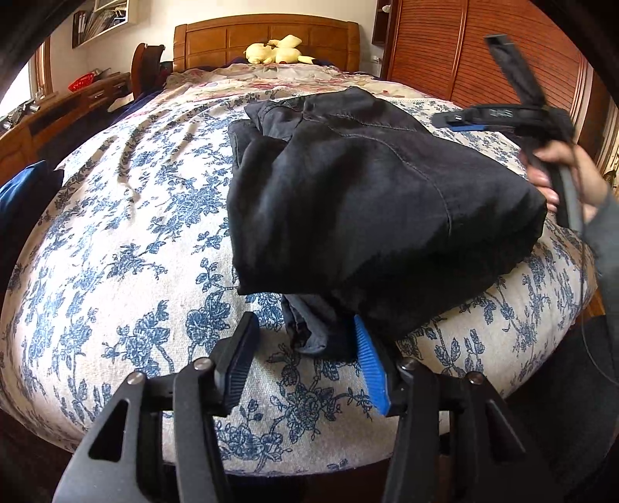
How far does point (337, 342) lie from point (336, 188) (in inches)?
2.81

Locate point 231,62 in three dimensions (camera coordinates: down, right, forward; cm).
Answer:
(-134.2, -51.8, 116.7)

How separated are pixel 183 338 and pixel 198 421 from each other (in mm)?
68

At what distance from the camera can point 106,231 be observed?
0.553 feet

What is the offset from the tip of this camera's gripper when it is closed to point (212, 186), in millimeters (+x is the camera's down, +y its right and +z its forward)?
(-111, -102, 104)

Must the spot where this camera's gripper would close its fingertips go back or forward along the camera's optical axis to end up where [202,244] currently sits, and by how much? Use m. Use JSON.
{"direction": "forward", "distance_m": 0.033}

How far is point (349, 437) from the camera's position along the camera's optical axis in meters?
0.091

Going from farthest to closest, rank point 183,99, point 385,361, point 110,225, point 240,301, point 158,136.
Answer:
point 183,99 → point 158,136 → point 110,225 → point 240,301 → point 385,361

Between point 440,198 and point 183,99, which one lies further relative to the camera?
point 183,99

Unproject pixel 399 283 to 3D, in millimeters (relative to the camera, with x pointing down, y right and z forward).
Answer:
(14, 50, 121)

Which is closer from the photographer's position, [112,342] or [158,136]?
[112,342]

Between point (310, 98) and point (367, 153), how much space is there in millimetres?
206

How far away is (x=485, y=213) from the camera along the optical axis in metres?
0.100

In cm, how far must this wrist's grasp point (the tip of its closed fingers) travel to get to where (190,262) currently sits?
8.7

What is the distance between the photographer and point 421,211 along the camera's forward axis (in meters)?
0.098

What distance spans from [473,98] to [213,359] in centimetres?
128.8

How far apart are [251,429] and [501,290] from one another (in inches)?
8.09

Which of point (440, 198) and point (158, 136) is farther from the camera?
point (158, 136)

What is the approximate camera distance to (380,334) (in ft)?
0.323

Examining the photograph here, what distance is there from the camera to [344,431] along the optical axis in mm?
93

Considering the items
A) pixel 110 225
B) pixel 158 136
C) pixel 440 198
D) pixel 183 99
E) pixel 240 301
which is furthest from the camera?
pixel 183 99

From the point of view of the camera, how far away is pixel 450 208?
0.096 metres

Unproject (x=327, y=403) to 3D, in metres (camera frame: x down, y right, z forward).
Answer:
(0.070, 0.010, 0.099)

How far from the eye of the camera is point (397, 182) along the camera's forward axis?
0.338 ft

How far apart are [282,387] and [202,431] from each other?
60 mm

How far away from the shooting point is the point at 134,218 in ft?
0.622

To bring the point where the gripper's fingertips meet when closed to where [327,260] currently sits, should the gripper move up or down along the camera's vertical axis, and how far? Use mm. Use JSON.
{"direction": "up", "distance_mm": 34}
